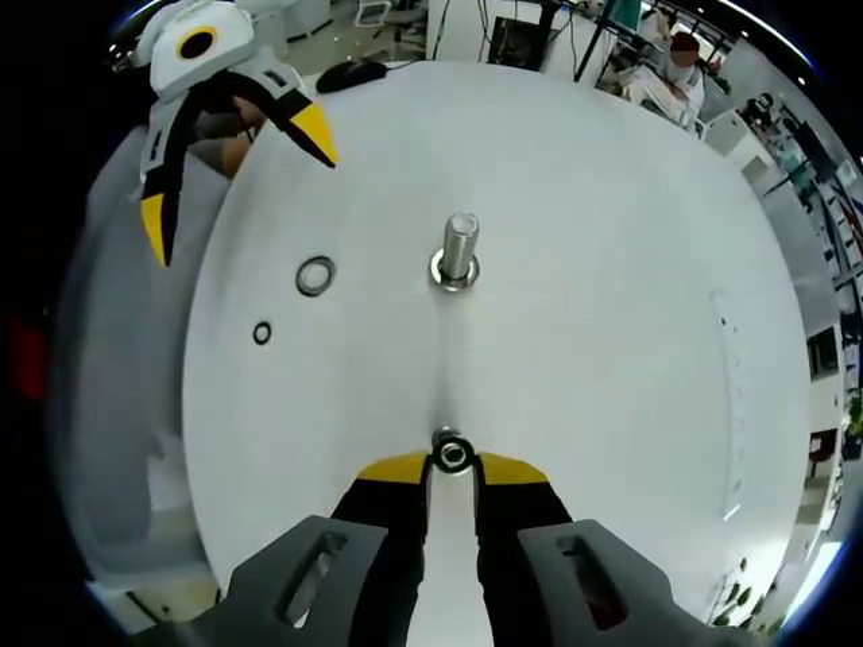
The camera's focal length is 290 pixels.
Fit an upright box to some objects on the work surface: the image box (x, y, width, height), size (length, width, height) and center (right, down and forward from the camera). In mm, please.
silver metal bolt: [430, 213, 49, 79], [32, 27, 66], [16, -41, 179] mm

